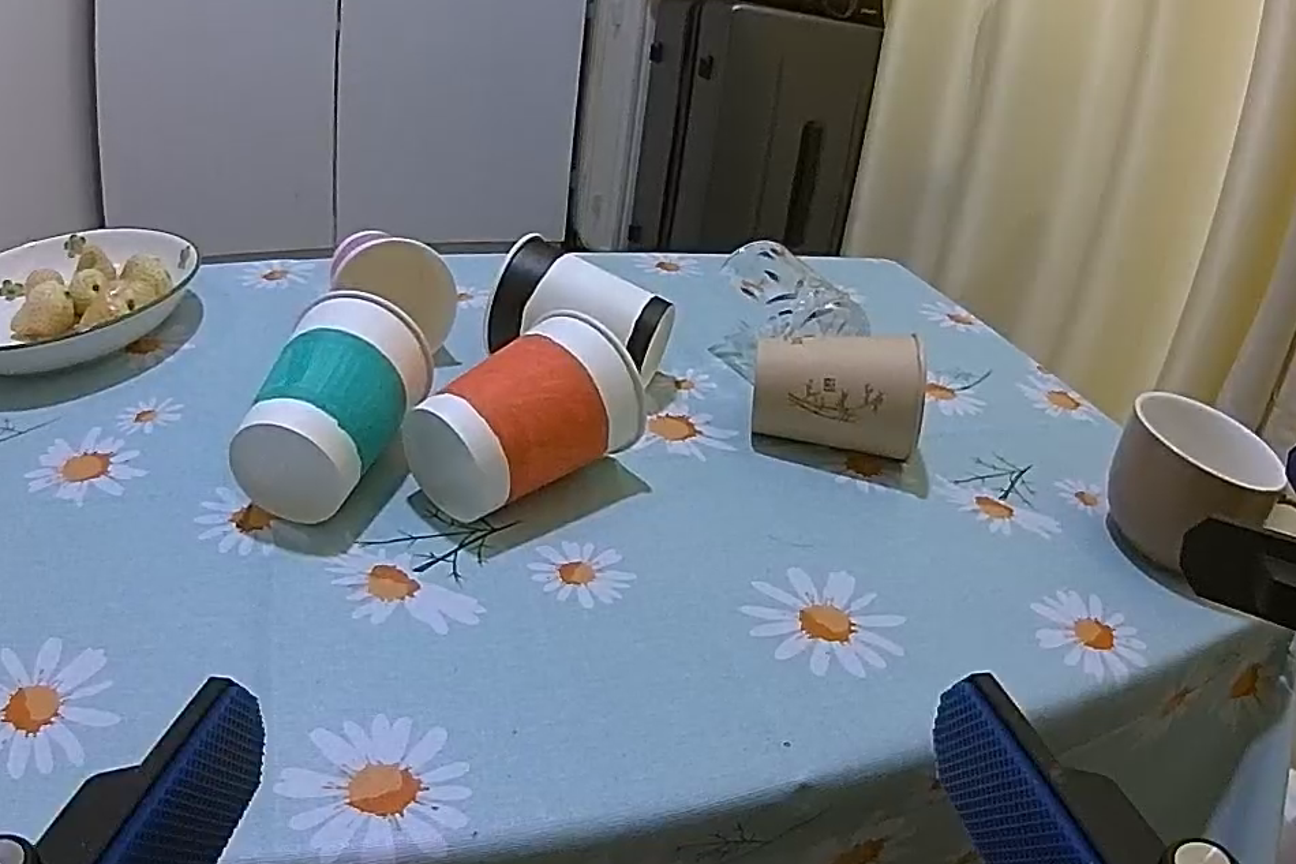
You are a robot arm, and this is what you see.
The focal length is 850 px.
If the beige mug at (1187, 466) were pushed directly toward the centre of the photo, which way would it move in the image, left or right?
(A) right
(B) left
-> (B) left
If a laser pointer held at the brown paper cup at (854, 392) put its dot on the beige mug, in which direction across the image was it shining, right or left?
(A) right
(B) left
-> (A) right
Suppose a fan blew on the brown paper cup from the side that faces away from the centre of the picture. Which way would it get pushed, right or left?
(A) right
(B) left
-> (B) left
